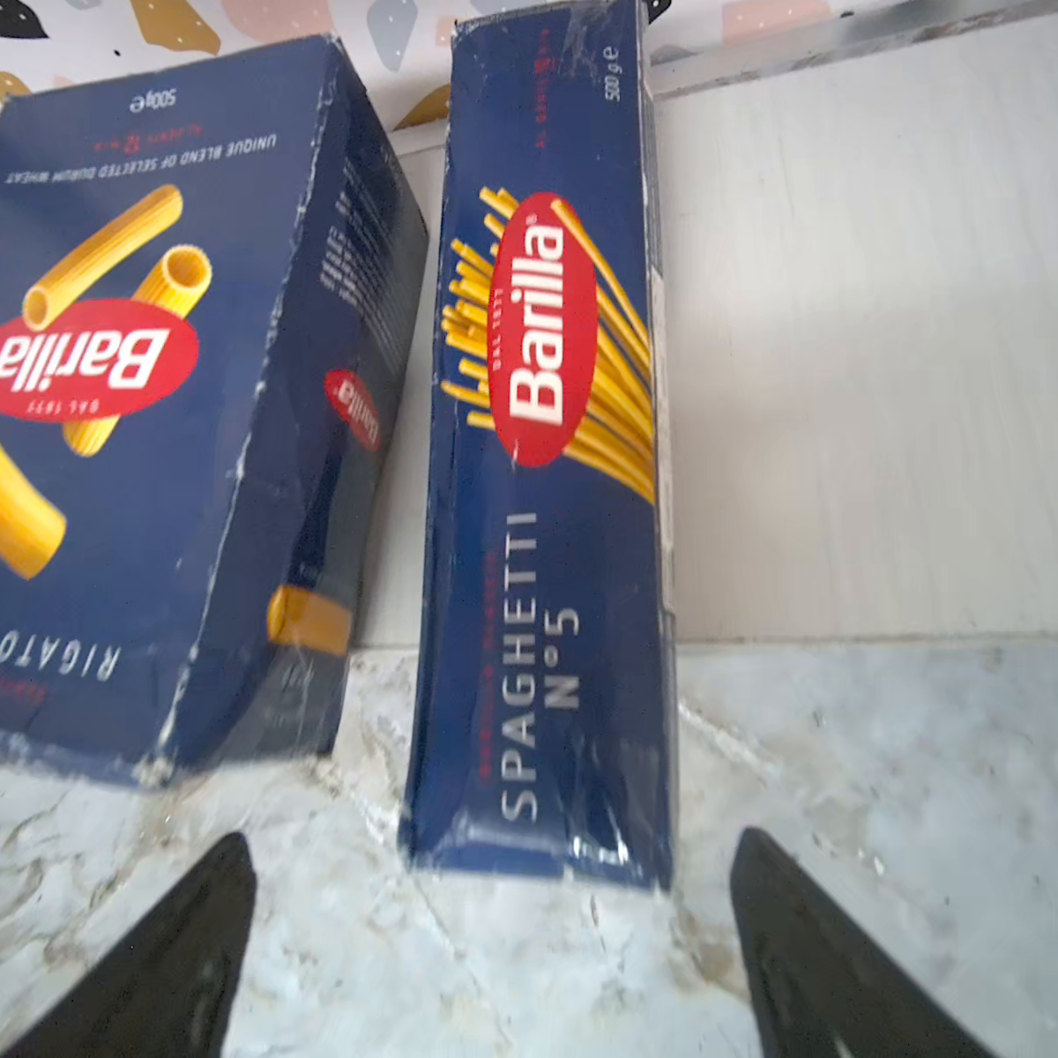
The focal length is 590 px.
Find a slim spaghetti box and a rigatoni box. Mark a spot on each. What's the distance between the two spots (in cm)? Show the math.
Slim spaghetti box: at (544, 515), depth ≈ 15.5 cm
Rigatoni box: at (100, 439), depth ≈ 16.2 cm
Difference in the image plane ≈ 12.2 cm
Depth difference = 16.2 - 15.5 = 0.7 cm
Straight-line distance = √(difference in the image plane² + depth difference²) = √(12.2² + 0.7²) = 12.2 cm
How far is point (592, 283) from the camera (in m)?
0.171
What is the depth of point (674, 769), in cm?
14.4
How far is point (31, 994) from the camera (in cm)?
26.0
